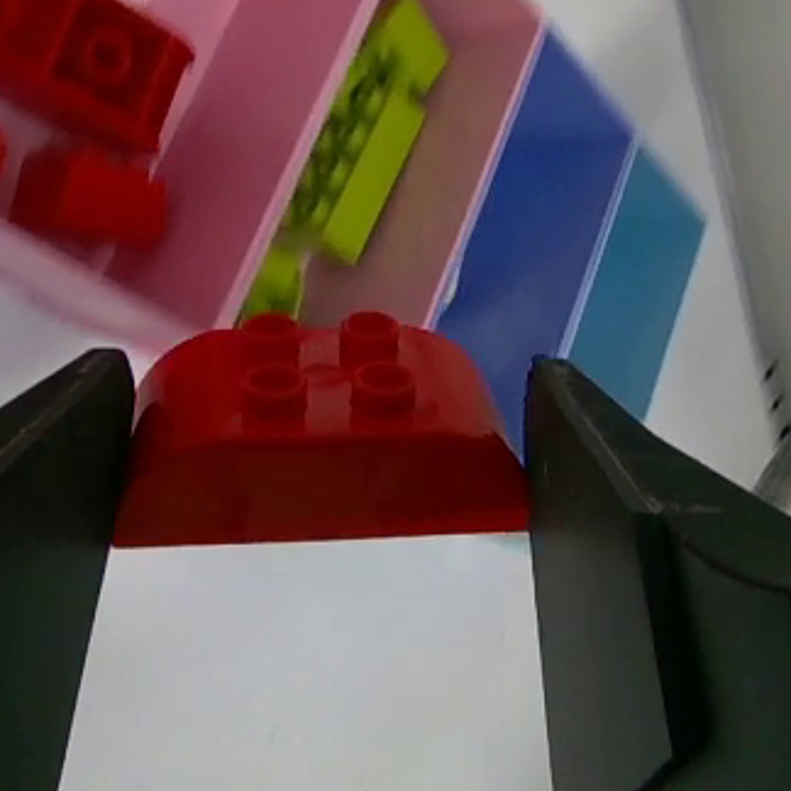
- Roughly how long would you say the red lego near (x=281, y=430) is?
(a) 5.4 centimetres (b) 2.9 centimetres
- a
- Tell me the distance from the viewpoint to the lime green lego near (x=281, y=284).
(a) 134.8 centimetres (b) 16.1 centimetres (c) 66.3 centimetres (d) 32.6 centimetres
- d
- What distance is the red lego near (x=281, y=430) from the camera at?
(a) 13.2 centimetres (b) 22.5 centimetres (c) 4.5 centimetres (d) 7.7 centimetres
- a
